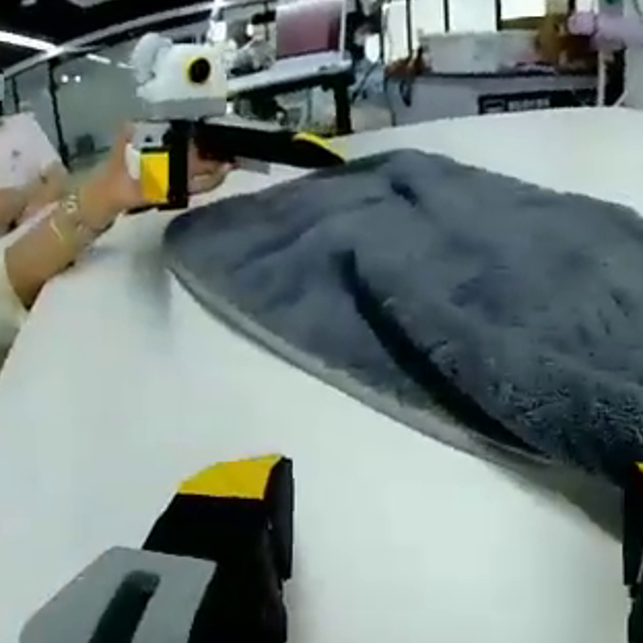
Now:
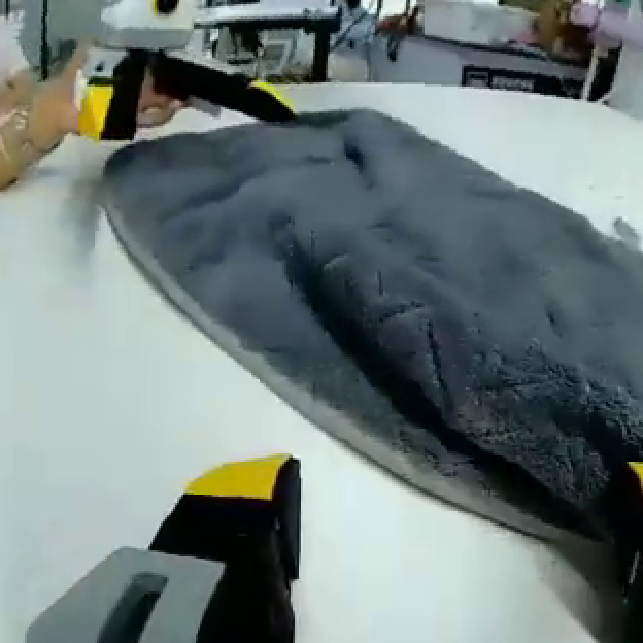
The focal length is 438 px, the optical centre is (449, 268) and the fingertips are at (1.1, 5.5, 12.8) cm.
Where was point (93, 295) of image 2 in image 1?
[174, 348]
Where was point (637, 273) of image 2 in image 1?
out of view
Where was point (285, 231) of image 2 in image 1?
[352, 267]
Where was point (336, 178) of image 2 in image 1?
[390, 214]
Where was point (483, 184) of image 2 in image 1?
[529, 195]
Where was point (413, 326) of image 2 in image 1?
[484, 339]
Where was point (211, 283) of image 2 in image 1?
[290, 317]
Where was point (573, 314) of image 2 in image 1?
[635, 294]
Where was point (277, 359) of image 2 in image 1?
[361, 373]
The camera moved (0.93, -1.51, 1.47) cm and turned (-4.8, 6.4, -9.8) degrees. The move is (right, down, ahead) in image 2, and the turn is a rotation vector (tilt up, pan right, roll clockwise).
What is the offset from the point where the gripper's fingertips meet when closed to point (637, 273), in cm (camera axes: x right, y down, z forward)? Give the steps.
Same point in image 1: out of view, so can't triangulate
Depth ≈ 26.8 cm
Right of the camera ≈ 12.3 cm
Down from the camera ≈ 0.3 cm
From the fingertips = (right, down, depth) - fingertips = (12.3, 0.3, 26.8) - (1.1, 5.5, 12.8) = (11.2, -5.2, 14.0) cm
If I closed now, would that point be between the fingertips? no
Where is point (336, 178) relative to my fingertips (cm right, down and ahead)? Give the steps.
Same point in image 1: (390, 214)
Lens distortion: too large to triangulate
Depth ≈ 30.2 cm
Right of the camera ≈ -8.1 cm
Down from the camera ≈ -6.5 cm
From the fingertips = (right, down, depth) - fingertips = (-8.1, -6.5, 30.2) - (1.1, 5.5, 12.8) = (-9.2, -12.0, 17.4) cm
If I closed now, would that point be between the fingertips? no
